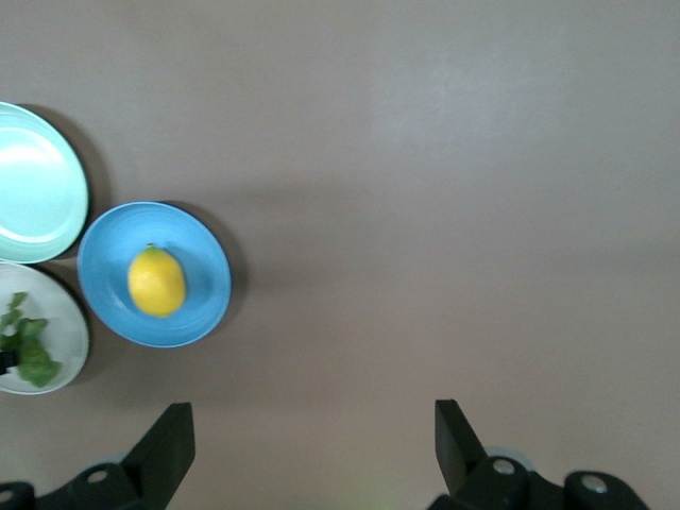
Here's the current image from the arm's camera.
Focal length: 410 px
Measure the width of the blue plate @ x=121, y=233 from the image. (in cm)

19.7

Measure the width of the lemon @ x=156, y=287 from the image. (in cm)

7.7

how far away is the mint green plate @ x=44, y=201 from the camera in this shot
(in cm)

52.2

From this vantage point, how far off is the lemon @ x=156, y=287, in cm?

48.9

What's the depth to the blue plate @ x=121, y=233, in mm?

526

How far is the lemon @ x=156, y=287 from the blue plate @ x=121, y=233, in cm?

9.9

